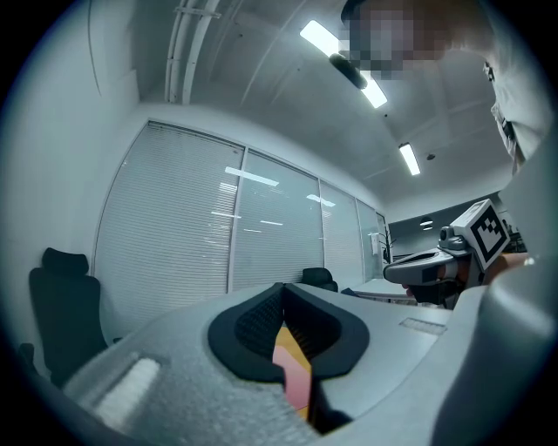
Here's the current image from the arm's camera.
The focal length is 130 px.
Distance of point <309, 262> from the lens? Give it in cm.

142.6

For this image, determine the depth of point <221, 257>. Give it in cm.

96.1

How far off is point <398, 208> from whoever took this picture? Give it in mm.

3191

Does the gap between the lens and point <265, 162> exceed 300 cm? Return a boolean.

False

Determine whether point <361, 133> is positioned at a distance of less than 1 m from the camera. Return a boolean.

False

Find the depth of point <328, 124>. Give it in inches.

78.5

